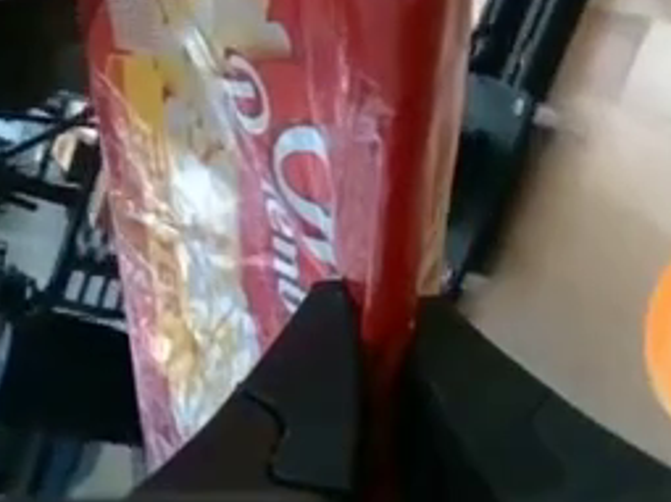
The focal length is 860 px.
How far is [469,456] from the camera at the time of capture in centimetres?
6.9

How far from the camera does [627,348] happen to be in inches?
16.23

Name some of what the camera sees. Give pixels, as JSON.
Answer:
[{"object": "bag", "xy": [277, 51]}]

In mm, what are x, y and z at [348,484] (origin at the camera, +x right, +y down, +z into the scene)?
(1, 17, 63)

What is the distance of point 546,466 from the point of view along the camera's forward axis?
64 millimetres

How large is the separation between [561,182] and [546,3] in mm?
109

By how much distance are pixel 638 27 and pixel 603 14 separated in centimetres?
3.3

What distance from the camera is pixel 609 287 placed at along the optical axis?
1.412 ft

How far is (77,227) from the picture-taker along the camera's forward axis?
1902mm

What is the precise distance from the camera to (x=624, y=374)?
41.1cm

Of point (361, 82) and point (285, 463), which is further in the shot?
point (361, 82)

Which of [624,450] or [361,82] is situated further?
[361,82]

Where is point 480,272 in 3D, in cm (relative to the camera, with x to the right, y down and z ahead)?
(8.7, 1.2, 52.6)

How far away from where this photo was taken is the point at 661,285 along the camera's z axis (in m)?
0.363

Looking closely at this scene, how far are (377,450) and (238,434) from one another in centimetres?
2.9

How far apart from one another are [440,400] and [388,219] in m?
0.022

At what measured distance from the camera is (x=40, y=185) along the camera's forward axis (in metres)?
1.875

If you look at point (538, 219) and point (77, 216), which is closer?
point (538, 219)
